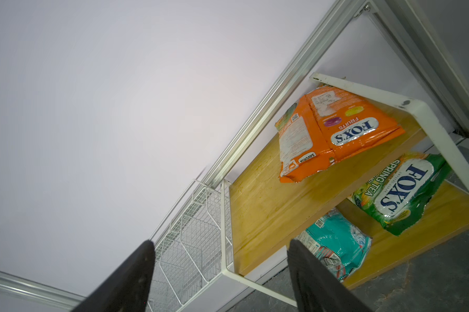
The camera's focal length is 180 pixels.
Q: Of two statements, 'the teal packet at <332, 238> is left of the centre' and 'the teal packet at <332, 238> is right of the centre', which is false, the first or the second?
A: the first
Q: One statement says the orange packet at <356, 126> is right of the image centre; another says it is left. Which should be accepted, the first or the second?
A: the first
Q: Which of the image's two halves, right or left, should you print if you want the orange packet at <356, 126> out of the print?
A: left
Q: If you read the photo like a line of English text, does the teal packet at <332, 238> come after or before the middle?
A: after
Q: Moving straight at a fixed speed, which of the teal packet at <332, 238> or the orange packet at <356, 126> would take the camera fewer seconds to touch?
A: the orange packet
